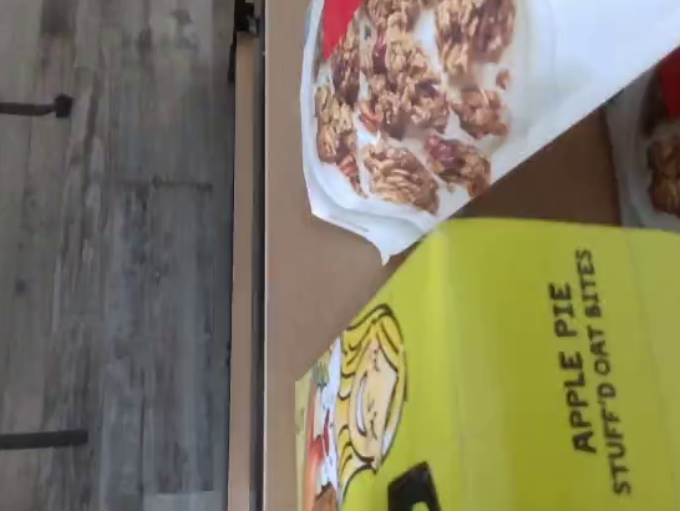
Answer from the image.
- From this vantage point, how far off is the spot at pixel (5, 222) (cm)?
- ~101.4 centimetres.
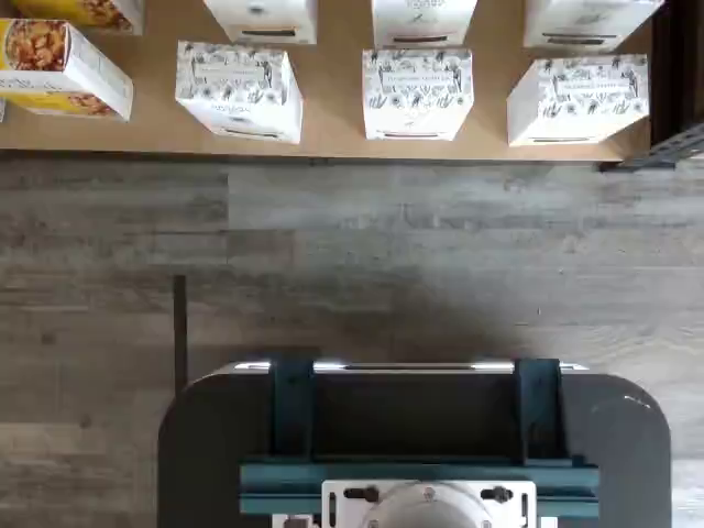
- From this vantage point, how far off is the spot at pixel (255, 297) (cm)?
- ~99.7 centimetres.
